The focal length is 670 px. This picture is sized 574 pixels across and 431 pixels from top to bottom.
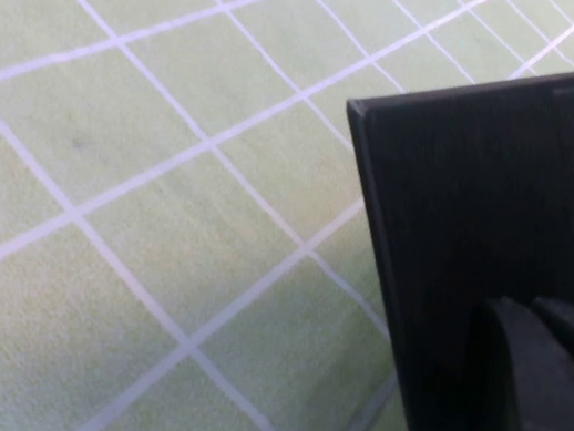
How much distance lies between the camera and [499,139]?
10.9cm

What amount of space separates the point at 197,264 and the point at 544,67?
0.232m

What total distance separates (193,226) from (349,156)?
0.219ft

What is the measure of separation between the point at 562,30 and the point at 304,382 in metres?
0.288

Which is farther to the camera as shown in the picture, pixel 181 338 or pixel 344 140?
pixel 344 140

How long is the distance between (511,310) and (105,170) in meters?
0.098

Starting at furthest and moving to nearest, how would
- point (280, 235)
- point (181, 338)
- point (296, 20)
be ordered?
1. point (296, 20)
2. point (280, 235)
3. point (181, 338)

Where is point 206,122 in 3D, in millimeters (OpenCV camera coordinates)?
(-22, -26, 186)

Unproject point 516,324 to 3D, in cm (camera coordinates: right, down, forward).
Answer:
(3.4, 1.6, 10.1)

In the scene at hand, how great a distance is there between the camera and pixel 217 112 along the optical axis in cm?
19.0

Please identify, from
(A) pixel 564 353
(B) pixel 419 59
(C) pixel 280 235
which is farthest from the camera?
(B) pixel 419 59

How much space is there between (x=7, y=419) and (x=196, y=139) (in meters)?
0.088

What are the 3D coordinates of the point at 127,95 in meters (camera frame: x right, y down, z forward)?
(-0.042, -0.032, 0.176)

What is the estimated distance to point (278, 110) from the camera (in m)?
0.205

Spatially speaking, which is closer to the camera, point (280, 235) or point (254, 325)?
point (254, 325)

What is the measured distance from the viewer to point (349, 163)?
209 mm

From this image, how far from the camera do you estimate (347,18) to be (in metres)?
0.254

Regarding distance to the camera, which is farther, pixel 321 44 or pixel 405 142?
pixel 321 44

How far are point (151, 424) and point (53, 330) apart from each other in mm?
27

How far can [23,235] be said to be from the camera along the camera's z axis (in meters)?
0.139

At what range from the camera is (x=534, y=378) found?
8.6cm

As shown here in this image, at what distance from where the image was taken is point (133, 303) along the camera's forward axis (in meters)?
0.144

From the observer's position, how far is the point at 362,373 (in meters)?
0.164
